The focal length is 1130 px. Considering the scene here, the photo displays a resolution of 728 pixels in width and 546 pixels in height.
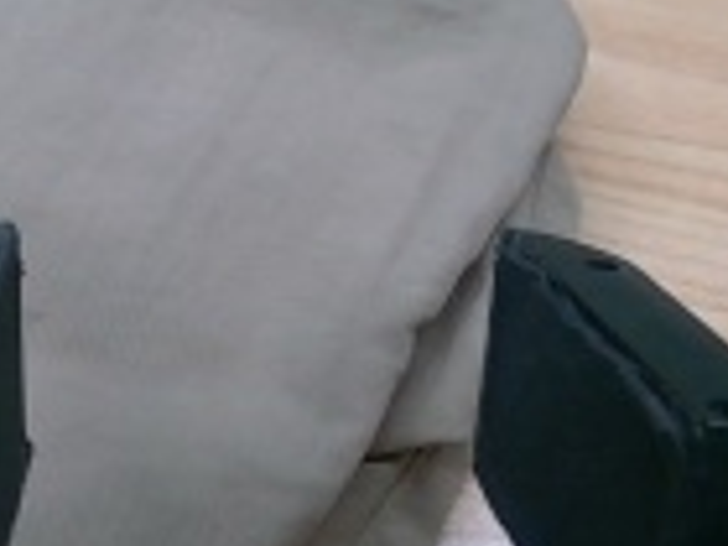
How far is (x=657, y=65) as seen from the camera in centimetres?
21.7

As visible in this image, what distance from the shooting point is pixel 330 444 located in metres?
0.14

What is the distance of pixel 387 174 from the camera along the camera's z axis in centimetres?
15.8

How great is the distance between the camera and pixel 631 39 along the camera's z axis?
0.22m

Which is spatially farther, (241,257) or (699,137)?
(699,137)

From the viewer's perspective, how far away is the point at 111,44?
162 mm

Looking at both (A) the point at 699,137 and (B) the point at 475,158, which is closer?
(B) the point at 475,158

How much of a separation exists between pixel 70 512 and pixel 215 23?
78mm

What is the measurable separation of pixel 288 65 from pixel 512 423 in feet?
0.28

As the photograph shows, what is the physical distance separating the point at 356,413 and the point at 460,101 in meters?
0.05

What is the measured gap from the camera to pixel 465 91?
0.17 metres

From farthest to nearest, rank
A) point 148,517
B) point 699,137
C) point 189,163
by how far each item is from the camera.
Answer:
point 699,137 → point 189,163 → point 148,517

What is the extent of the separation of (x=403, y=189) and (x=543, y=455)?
68mm

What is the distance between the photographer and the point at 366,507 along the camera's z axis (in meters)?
0.15

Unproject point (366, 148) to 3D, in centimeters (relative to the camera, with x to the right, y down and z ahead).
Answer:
(0.0, -1.7, 16.1)

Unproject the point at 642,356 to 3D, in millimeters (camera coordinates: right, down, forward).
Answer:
(19, 6, 83)

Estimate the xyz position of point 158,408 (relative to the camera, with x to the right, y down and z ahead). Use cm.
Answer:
(-2.5, 1.7, 13.6)

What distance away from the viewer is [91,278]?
0.14 m

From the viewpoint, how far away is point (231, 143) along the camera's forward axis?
15.7 centimetres

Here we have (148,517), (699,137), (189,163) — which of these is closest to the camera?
(148,517)

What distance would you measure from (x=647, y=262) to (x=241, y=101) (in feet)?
0.23

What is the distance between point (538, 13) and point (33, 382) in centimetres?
9.5
